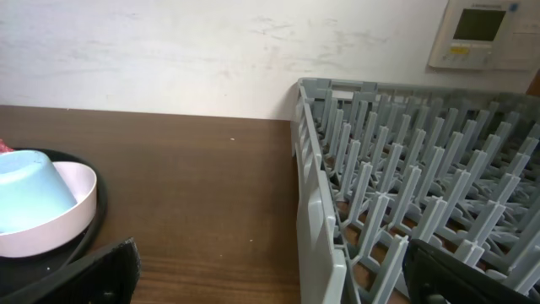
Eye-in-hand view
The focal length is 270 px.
Prompt: In cm, what are the coordinates of the light-blue cup in a camera-aligned frame (x right, y down, z forward) whose origin is the gripper's fingertip point?
Response: (-22.5, 1.0, 17.0)

